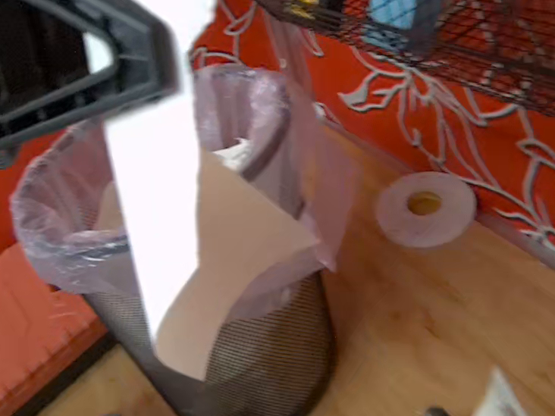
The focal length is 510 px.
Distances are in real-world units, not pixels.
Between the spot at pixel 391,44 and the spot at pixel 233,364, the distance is 10.6 inches.
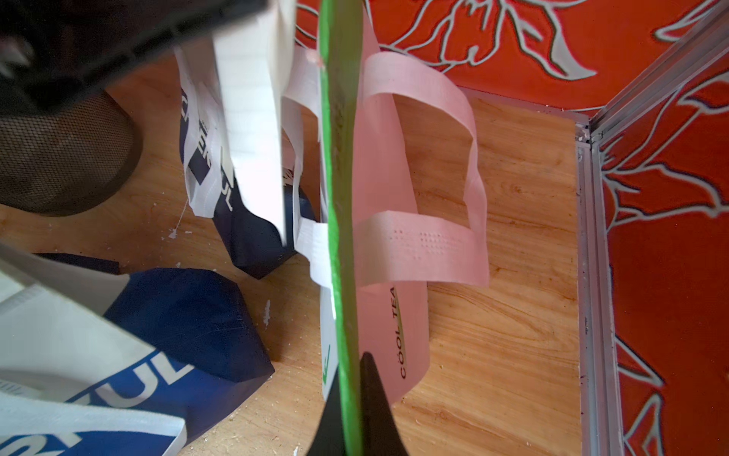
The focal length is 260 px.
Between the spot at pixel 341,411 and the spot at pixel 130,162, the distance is 19.1 inches.
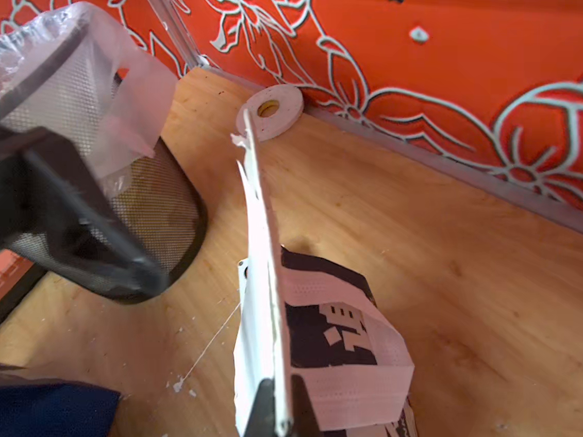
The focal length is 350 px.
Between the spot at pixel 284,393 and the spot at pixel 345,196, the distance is 14.4 inches.
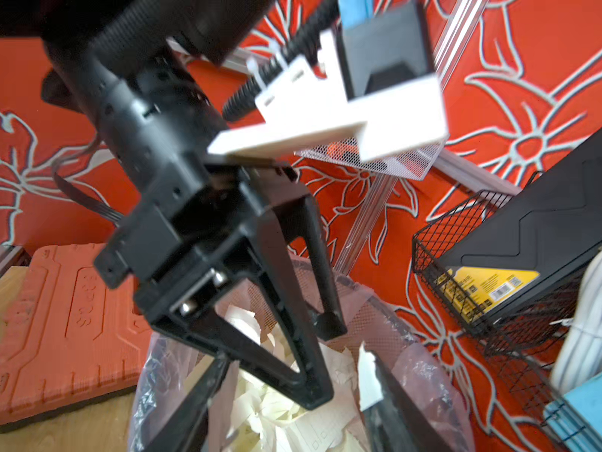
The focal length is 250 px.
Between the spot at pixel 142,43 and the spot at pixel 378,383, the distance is 5.8 inches.
